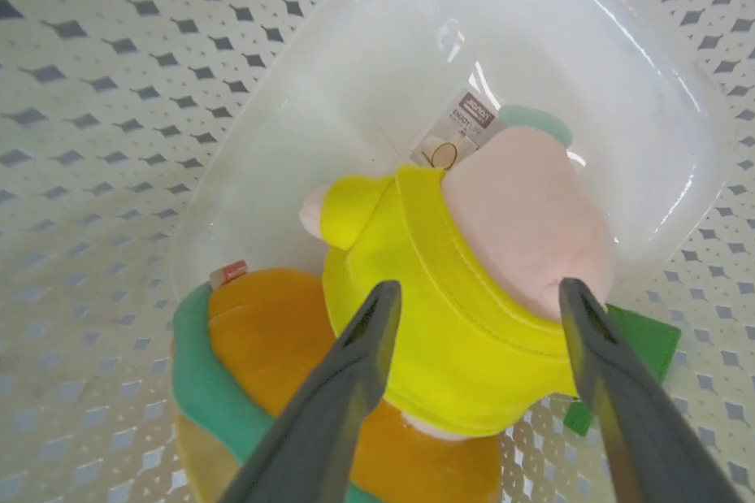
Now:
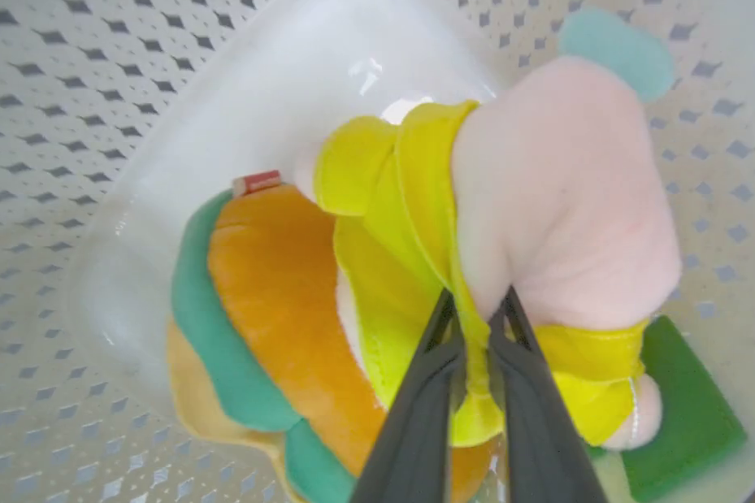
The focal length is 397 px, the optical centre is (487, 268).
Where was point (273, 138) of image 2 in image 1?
[379, 94]
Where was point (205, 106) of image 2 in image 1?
[309, 57]
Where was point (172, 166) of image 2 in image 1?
[275, 127]
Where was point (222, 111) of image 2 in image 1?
[326, 64]
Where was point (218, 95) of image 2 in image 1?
[323, 45]
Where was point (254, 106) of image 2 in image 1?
[360, 57]
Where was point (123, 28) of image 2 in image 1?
out of view
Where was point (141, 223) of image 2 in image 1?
[243, 188]
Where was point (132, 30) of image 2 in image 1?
out of view
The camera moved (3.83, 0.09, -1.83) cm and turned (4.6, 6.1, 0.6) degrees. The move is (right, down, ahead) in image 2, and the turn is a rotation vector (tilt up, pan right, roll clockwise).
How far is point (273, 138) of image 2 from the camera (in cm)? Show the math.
In image 1: (379, 94)
Lens distortion: small
With the camera's turn undone = (379, 94) rotated by (-4.6, -6.1, -0.6) degrees = (335, 127)
Disparity in x = 335 - 273 = 62 px
Pixels from centre = 335 - 487 = -152 px
Depth = (focal length * move right - pixels from centre * move ahead) / disparity = (397 * 3.83 - (-152) * (-1.83)) / 62 = (1520.51 - 278.16) / 62 = 1242.35 / 62 = 20.0 cm
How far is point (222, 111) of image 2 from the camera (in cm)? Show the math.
In image 1: (326, 64)
Lens distortion: small
With the camera's turn undone = (326, 64) rotated by (-4.6, -6.1, -0.6) degrees = (280, 96)
Disparity in x = 280 - 222 = 58 px
Pixels from centre = 280 - 487 = -207 px
Depth = (focal length * move right - pixels from centre * move ahead) / disparity = (397 * 3.83 - (-207) * (-1.83)) / 58 = (1520.51 - 378.81) / 58 = 1141.7 / 58 = 19.7 cm
